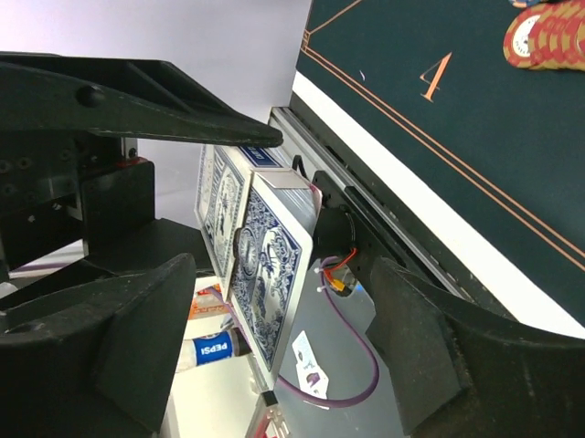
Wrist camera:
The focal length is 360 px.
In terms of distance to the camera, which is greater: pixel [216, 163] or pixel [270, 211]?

Pixel [216, 163]

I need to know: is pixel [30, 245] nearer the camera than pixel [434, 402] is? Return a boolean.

False

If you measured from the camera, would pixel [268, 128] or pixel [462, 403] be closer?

Pixel [462, 403]

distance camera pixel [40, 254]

17.9 centimeters

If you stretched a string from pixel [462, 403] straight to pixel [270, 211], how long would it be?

8.7 centimeters

